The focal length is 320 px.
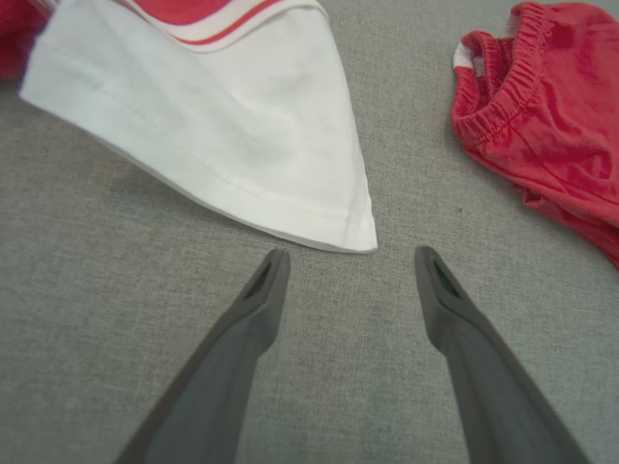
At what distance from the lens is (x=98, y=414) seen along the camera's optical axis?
118 mm

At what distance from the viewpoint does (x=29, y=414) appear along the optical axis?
0.115 metres

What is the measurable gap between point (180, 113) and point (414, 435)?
156 mm

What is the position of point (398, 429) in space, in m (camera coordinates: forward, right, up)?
(0.131, 0.037, -0.083)

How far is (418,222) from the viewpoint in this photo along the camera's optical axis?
0.161 meters

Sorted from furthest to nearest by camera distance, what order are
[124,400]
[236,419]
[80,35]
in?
[124,400] → [80,35] → [236,419]

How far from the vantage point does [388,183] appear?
16.6 centimetres

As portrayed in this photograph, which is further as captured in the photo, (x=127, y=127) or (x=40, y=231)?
(x=40, y=231)

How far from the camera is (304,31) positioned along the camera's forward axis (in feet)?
0.477

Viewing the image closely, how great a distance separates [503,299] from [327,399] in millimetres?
102

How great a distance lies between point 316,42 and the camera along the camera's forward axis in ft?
0.479

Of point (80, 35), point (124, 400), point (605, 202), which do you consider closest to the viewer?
point (80, 35)

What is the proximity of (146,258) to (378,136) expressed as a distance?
0.130 metres

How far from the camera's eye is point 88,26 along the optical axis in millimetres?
91

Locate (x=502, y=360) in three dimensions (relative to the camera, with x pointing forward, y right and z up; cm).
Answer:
(6.4, 4.1, -2.7)

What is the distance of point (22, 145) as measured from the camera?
0.458 ft

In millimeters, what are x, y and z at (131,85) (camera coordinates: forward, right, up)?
(100, -53, 44)

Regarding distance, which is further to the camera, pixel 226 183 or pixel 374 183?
pixel 374 183

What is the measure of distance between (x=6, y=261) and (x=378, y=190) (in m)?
0.158

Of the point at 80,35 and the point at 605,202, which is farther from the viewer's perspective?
the point at 605,202

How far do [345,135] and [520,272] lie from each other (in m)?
0.120

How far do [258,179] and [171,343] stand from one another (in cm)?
7.3

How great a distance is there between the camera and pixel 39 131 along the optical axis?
14.3 cm
